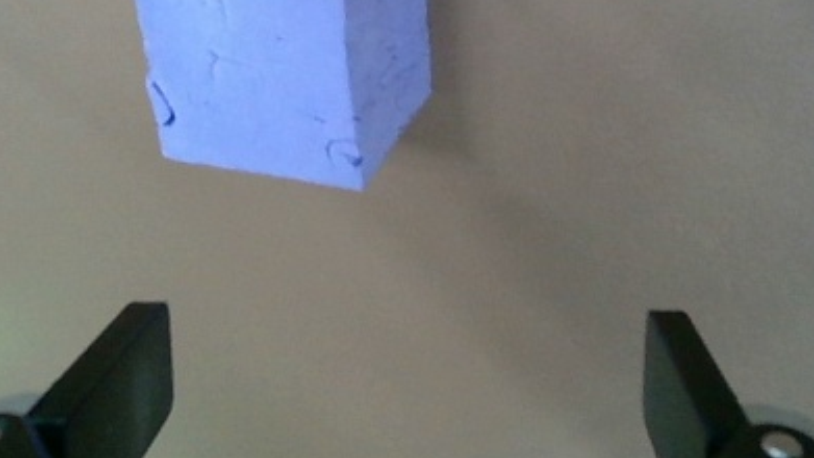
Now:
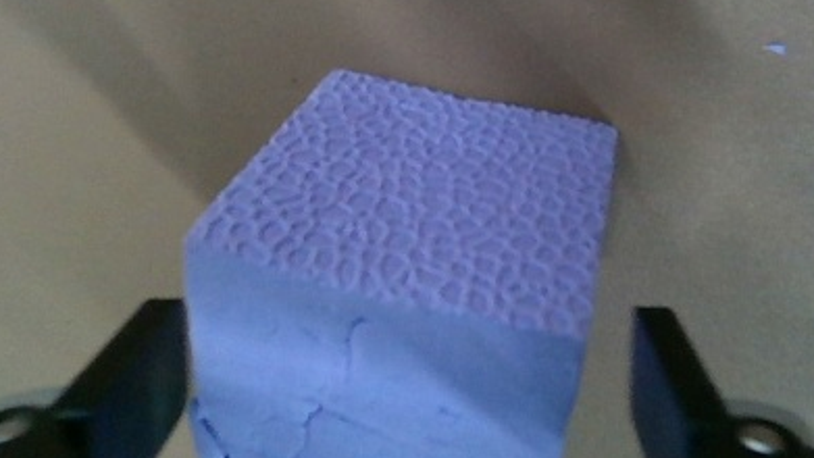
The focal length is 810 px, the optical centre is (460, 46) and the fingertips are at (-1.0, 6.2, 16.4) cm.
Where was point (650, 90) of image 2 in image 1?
out of view
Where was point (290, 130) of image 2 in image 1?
out of view
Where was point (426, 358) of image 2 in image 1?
[263, 2]
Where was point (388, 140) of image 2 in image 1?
out of view
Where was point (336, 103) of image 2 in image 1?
out of view
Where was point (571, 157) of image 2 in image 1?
out of view
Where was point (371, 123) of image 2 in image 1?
out of view
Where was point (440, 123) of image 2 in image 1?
out of view
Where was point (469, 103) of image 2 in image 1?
out of view
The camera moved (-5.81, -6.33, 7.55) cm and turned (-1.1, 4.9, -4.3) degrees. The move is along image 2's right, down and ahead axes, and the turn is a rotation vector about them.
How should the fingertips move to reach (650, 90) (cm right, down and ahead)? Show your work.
Match in image 1: out of view, so can't triangulate
Estimated depth ~ 15.3 cm
Right of the camera = (x - centre x) * depth / focal length = (650 - 460) * 15.3 / 810 = 3.6 cm
Down from the camera = (y - centre y) * depth / focal length = (90 - 46) * 15.3 / 810 = 0.8 cm
Offset = (right, down, depth) - fingertips = (3.6, 0.8, 15.3) - (-1.0, 6.2, 16.4) = (4.6, -5.4, -1.1) cm
Between the fingers? no
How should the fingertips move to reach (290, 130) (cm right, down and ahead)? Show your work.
Match in image 1: out of view, so can't triangulate
Estimated depth ~ 14.7 cm
Right of the camera = (x - centre x) * depth / focal length = (290 - 460) * 14.7 / 810 = -3.1 cm
Down from the camera = (y - centre y) * depth / focal length = (130 - 46) * 14.7 / 810 = 1.5 cm
Offset = (right, down, depth) - fingertips = (-3.1, 1.5, 14.7) - (-1.0, 6.2, 16.4) = (-2.1, -4.7, -1.7) cm
Between the fingers? no
